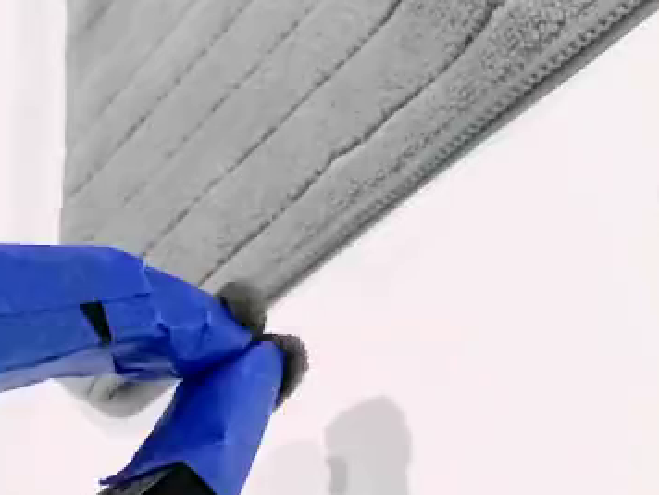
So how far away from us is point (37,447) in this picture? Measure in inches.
~9.8 inches
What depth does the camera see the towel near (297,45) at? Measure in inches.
~8.3 inches
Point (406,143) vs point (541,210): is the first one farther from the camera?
Yep
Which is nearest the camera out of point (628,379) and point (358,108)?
Point (628,379)
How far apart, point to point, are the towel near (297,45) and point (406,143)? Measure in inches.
~2.2 inches
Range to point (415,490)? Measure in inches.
~5.6 inches
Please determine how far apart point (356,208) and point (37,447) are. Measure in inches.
~5.3 inches
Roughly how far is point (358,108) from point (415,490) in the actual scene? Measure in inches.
~3.3 inches
